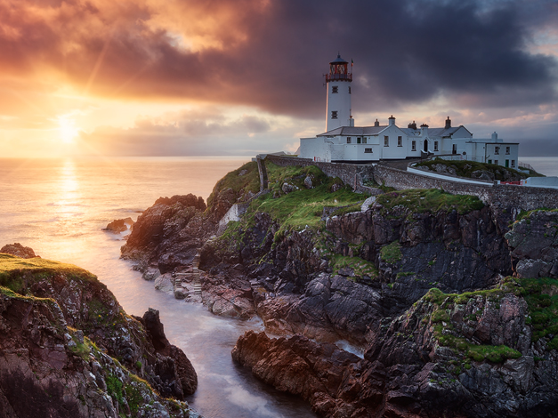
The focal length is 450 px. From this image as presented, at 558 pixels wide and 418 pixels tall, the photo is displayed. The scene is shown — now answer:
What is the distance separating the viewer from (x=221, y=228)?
63.9m

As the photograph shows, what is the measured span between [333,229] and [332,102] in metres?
37.1

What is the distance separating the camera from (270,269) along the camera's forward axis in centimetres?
4905

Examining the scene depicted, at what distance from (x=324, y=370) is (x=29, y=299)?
20.3 m

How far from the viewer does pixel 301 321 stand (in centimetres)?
3813

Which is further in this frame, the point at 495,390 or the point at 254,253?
the point at 254,253

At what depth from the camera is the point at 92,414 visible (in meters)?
14.4

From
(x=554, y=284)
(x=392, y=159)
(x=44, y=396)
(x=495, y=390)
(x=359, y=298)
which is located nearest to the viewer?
(x=44, y=396)

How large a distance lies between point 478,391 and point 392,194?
24.2 m

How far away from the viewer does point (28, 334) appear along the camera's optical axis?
47.5ft

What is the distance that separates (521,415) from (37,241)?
74842mm

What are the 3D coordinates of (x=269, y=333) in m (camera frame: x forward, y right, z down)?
(38.78, -0.90, 10.73)

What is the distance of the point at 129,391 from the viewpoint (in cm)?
1670

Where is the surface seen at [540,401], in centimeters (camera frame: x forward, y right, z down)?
(2528, 1366, 1017)

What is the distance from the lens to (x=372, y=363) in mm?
29505

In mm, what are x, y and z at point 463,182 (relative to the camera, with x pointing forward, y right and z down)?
(44016, 16823, -2380)

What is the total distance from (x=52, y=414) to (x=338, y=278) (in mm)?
29100

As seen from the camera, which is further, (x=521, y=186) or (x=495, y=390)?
(x=521, y=186)

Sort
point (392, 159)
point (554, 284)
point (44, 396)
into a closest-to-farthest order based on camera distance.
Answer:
point (44, 396)
point (554, 284)
point (392, 159)

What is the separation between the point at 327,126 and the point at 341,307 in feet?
154

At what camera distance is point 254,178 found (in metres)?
75.5

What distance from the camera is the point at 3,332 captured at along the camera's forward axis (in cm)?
1425

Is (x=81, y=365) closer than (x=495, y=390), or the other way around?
(x=81, y=365)
